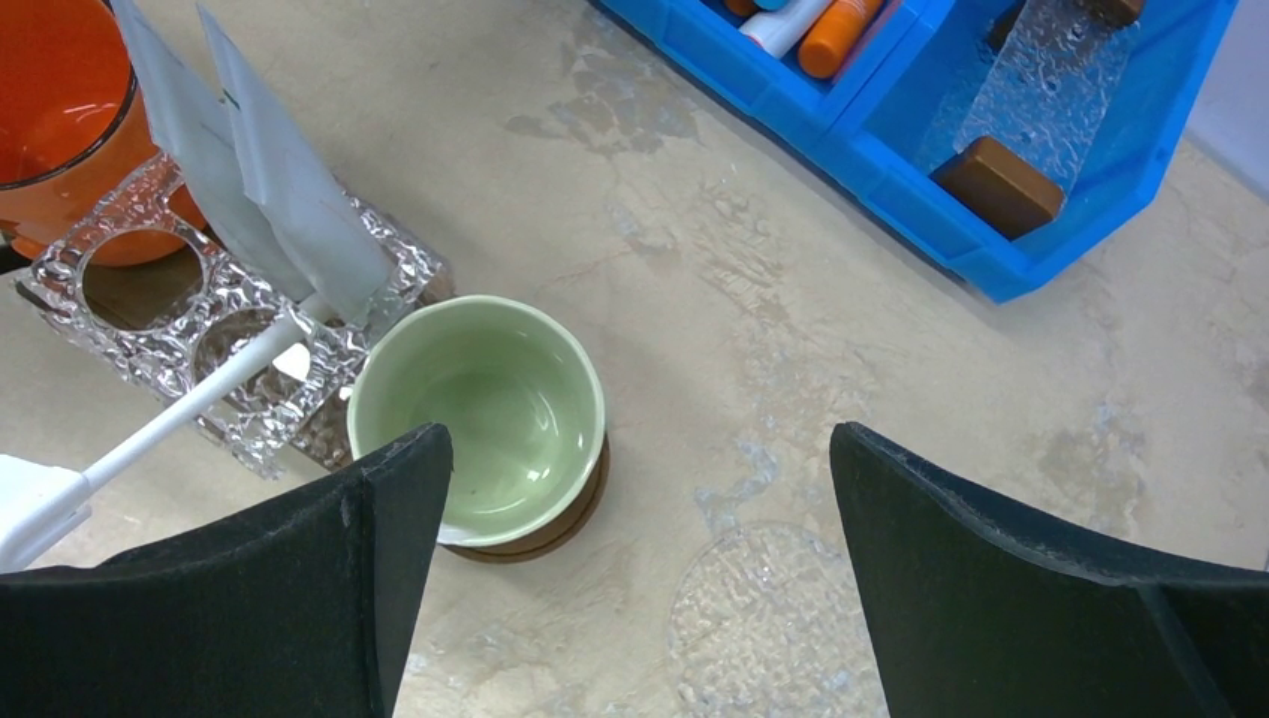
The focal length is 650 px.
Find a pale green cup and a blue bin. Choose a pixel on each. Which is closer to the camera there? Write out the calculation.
Pale green cup: at (478, 367), depth ~ 29.4 cm
Blue bin: at (852, 123), depth ~ 35.4 cm
Compare the depths: 29.4 < 35.4
Closer: pale green cup
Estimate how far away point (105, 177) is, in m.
0.224
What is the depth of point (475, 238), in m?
0.357
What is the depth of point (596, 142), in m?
0.385
